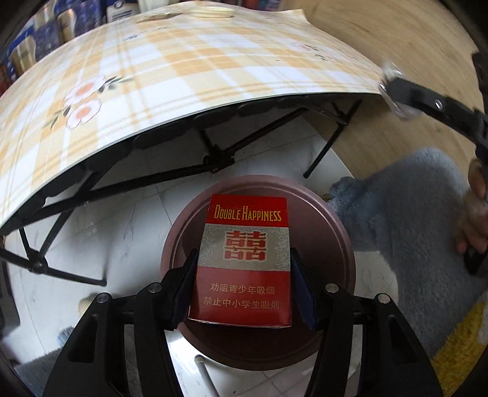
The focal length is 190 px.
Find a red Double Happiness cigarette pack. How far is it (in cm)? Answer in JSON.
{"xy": [244, 263], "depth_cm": 10.2}
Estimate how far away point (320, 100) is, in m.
0.13
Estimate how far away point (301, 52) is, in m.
0.17
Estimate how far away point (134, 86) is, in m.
0.09
